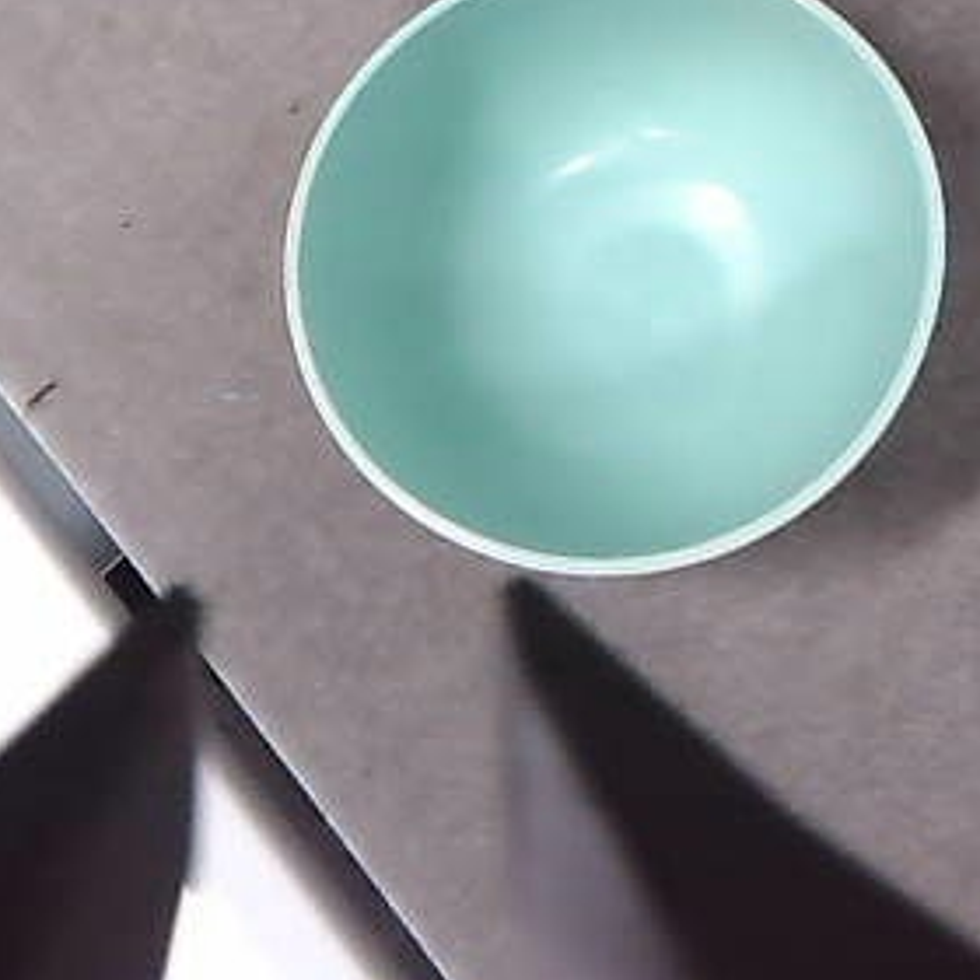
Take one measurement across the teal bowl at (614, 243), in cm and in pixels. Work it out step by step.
True size ~ 12.0 cm
Opposite edges: (288, 259), (943, 259)
Size in the image = 943 - 288 = 655 px
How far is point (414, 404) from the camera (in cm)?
31.7
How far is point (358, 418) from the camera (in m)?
0.301
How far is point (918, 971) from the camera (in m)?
0.072
